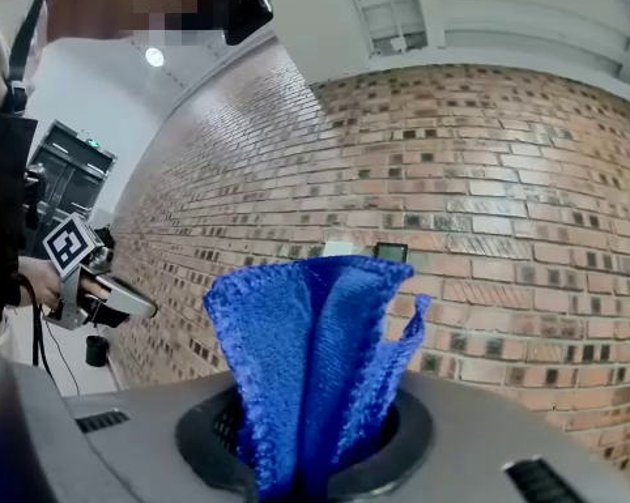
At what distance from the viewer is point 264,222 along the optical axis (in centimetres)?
78.1

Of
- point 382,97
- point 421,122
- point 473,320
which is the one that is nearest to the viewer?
point 473,320

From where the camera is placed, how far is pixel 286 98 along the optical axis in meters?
1.07

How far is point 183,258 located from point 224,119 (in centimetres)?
120.8

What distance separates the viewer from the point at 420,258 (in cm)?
49.1

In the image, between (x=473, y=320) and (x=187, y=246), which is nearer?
(x=473, y=320)

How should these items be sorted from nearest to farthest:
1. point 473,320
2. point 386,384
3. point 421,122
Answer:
1. point 386,384
2. point 473,320
3. point 421,122

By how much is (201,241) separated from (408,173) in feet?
3.20

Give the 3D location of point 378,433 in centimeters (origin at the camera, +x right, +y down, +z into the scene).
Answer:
(2.4, 6.9, 5.6)

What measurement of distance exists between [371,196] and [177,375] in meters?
1.15

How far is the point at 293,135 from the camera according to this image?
897mm

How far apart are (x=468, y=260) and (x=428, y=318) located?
18.5 centimetres

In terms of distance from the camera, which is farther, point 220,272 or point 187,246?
point 187,246

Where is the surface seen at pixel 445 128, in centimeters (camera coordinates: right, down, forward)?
(46.0, -44.7, 57.1)

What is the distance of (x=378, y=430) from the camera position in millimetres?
57

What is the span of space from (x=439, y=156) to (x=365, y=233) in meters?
0.37

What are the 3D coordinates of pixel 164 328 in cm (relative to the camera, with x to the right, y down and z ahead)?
(-83.0, 41.1, 88.3)

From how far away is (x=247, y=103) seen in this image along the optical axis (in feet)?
4.29

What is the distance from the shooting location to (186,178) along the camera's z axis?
4.344 feet

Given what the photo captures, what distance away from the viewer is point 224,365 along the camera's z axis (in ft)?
2.10

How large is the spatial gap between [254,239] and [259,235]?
1.13 inches

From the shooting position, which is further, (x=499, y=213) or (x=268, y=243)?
(x=268, y=243)

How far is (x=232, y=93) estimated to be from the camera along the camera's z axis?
1.64 meters
